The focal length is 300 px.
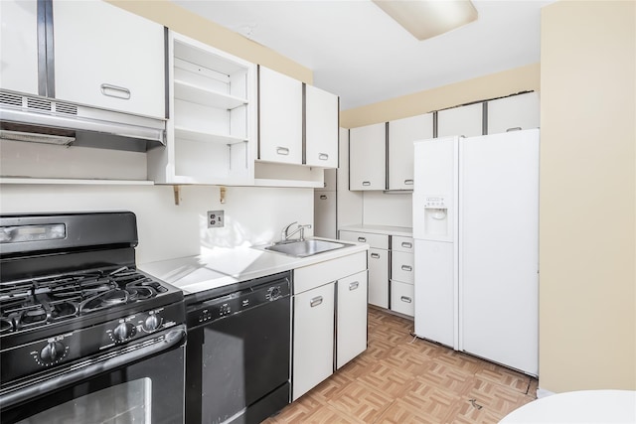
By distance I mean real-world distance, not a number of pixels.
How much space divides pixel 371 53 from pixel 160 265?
2.29 meters

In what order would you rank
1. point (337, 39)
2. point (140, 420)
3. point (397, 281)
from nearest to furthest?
1. point (140, 420)
2. point (337, 39)
3. point (397, 281)

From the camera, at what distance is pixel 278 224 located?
248 cm

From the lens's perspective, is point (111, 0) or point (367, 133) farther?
point (367, 133)

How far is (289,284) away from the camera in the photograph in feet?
5.73

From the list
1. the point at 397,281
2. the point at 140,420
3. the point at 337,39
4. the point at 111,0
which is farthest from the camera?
the point at 397,281

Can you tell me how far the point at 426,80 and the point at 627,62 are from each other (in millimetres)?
1730

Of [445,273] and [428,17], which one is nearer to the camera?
[428,17]

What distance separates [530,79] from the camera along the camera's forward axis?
2795 millimetres

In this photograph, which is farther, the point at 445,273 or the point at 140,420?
the point at 445,273

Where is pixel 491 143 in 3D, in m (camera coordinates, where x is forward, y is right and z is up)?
(2.23, 1.27, 0.50)

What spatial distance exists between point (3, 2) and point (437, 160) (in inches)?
101

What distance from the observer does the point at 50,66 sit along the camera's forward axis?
1.17 metres

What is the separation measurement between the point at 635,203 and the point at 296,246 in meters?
2.11

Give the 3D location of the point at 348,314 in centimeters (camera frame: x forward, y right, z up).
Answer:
(220, 22, -74)

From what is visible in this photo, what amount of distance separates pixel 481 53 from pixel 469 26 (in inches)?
19.3

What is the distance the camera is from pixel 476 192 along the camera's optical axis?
7.61 feet

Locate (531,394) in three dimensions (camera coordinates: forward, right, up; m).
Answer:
(1.97, 1.39, -1.19)

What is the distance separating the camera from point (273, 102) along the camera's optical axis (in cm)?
205

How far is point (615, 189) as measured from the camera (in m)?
1.68

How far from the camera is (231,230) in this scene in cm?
214

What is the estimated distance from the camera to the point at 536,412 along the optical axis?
2.92 ft

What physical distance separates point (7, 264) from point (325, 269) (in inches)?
60.1
